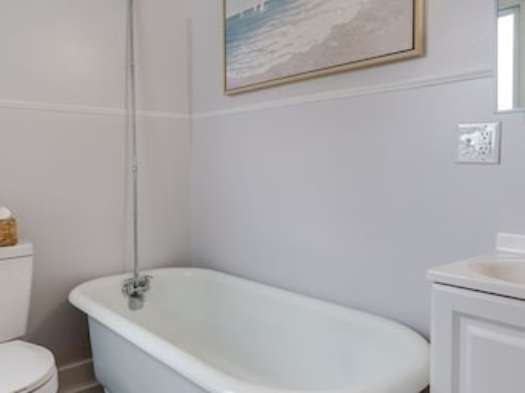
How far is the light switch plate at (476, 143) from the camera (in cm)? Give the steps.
Edge pixels: (456, 144), (500, 144)
True size ≈ 13.6 cm
Size in pixels = 500 − 456 = 44 px
Focal length ≈ 440 px
Distance from the camera = focal length × true size ÷ size in pixels = 440 × 13.6 ÷ 44 = 136.0 cm
